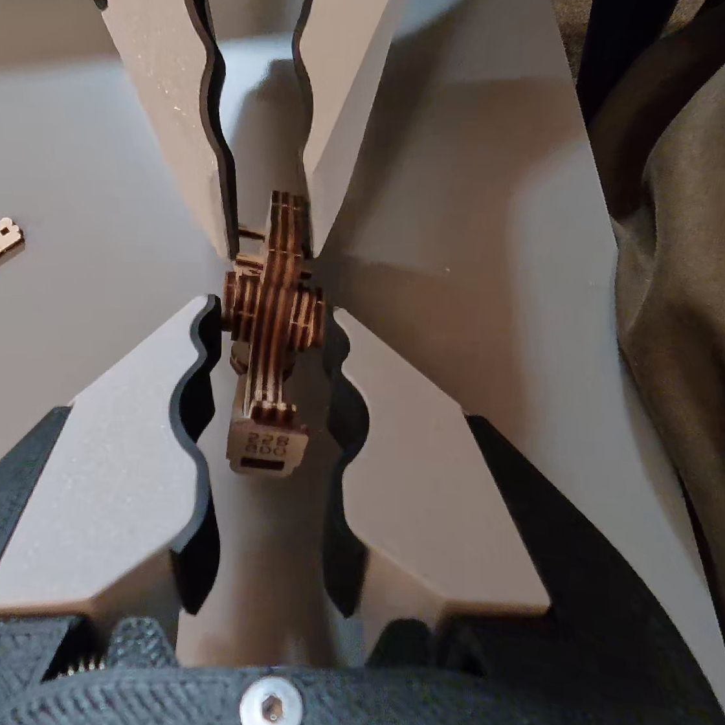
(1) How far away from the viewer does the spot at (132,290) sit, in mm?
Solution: Approximately 182 mm.
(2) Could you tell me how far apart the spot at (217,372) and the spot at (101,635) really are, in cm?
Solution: About 11.9 cm apart.
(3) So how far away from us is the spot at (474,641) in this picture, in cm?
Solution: That's 6.4 cm.
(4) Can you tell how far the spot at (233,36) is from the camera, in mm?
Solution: Roughly 226 mm from the viewpoint.
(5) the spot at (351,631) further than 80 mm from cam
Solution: yes
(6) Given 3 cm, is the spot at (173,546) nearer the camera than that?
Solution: no
